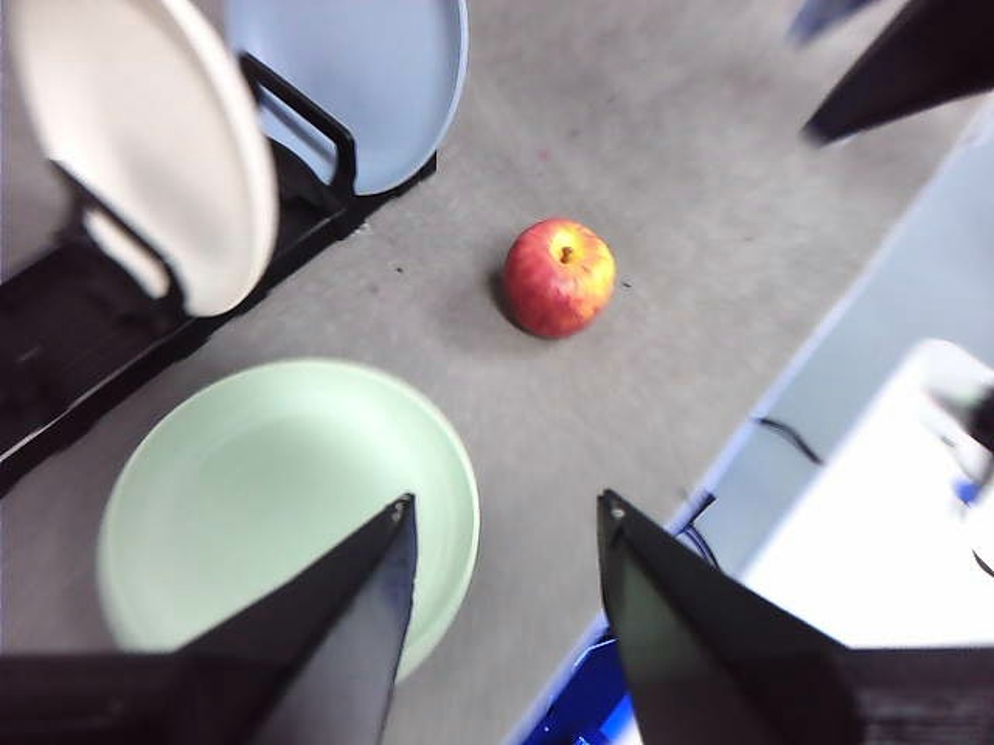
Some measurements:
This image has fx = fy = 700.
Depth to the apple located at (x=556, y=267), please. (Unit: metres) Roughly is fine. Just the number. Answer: 0.44
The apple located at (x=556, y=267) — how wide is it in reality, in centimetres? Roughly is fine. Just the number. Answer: 7
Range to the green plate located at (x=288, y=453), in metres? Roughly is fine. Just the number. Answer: 0.42
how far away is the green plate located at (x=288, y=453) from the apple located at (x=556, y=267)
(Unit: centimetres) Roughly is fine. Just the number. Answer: 20
